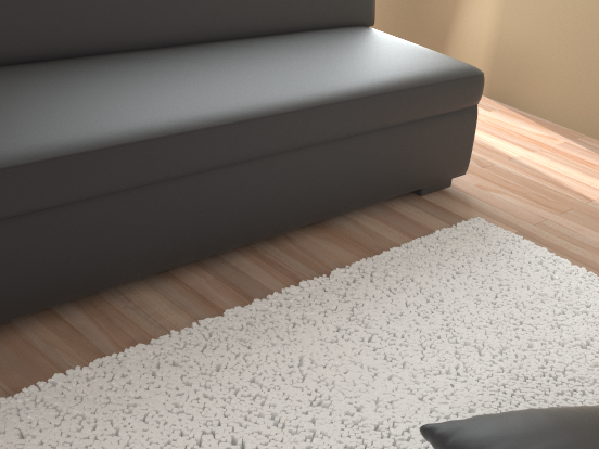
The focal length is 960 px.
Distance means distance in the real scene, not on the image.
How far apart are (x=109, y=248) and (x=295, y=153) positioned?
616 mm

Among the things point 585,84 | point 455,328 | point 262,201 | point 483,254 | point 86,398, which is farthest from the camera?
point 585,84

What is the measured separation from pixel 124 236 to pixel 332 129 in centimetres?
69

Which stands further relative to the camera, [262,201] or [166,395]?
[262,201]

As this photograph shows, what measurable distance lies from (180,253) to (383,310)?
1.83 ft

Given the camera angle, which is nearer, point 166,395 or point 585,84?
point 166,395

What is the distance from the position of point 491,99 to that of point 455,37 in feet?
1.18

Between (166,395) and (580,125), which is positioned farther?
(580,125)

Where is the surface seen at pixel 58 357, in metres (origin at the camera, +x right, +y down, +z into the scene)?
(-0.55, 0.29, 2.32)

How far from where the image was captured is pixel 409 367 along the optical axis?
7.76 feet

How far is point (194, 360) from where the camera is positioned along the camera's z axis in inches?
90.3

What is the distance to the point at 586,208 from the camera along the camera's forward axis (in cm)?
340

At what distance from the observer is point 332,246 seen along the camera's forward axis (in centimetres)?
294

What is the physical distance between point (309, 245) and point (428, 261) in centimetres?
36

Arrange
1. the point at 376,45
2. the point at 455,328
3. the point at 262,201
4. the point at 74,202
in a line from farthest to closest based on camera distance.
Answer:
the point at 376,45 > the point at 262,201 > the point at 455,328 > the point at 74,202

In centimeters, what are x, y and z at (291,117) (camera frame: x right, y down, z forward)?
(-2, -29, 265)

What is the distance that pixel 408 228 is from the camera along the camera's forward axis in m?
3.11

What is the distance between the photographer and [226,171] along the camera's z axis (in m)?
2.61

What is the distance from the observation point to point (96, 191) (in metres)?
2.31

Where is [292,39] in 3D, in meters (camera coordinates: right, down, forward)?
(-0.03, -0.63, 3.23)

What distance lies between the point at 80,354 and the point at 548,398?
1092 mm

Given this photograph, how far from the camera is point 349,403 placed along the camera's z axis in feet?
7.31

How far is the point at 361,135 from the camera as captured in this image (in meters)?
2.94
